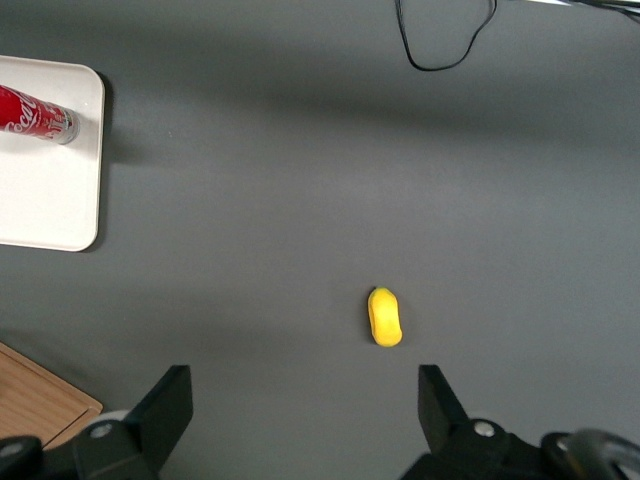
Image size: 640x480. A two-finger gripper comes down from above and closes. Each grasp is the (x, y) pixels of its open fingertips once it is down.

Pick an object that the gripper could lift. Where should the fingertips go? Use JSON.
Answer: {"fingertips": [[362, 318], [402, 312]]}

